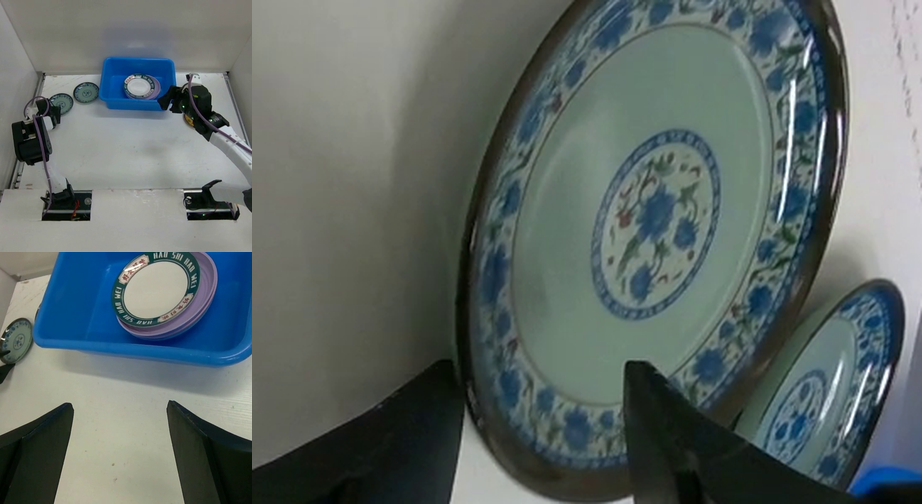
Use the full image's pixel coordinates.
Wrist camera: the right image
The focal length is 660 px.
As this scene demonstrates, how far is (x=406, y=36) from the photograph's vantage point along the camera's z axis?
4.75 inches

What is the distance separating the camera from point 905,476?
1.416 feet

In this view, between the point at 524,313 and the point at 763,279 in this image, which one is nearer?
the point at 524,313

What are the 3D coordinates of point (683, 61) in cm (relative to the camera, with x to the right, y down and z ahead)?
(2.4, -4.7, 17.0)

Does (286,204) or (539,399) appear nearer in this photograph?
(286,204)

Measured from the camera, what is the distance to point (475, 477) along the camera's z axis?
16.7 cm

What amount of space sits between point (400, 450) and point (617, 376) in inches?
4.28

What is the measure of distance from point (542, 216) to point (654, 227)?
41 millimetres

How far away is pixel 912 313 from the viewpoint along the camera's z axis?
1.273ft

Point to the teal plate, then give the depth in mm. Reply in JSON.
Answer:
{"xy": [658, 207], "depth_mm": 183}

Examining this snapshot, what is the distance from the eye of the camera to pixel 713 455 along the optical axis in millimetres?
88

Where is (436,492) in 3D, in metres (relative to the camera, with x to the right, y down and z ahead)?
(-0.025, 0.041, 0.108)

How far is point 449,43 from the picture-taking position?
0.417 ft

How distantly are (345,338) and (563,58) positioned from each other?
2.85 inches

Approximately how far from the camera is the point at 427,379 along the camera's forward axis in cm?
12.3

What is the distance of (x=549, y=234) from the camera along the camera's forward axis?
0.16 meters

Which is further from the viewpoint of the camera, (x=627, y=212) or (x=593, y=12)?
(x=627, y=212)

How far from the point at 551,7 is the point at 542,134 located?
0.03 meters
